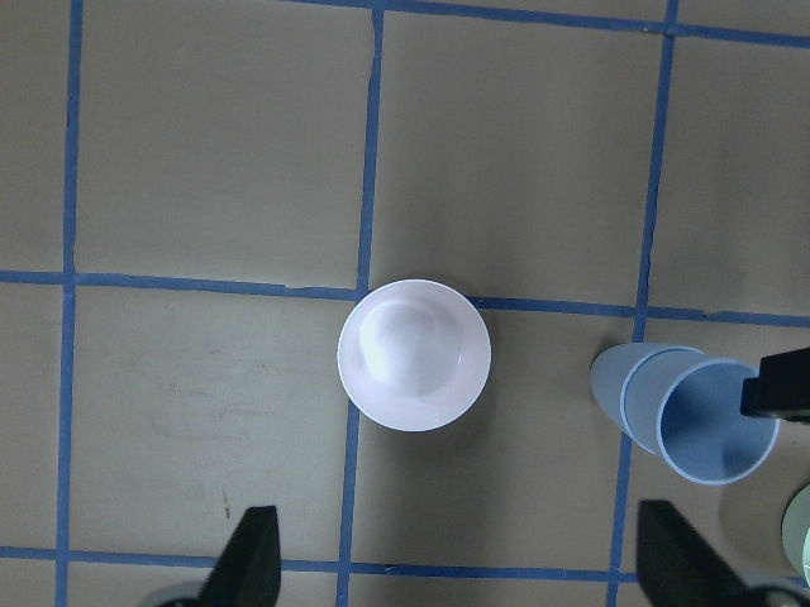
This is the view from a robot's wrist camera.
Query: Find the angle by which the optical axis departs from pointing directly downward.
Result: roughly 5°
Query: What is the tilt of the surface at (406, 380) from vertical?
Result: roughly 89°
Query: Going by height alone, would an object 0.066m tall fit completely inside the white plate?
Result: no
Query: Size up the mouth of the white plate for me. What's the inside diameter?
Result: roughly 0.113m
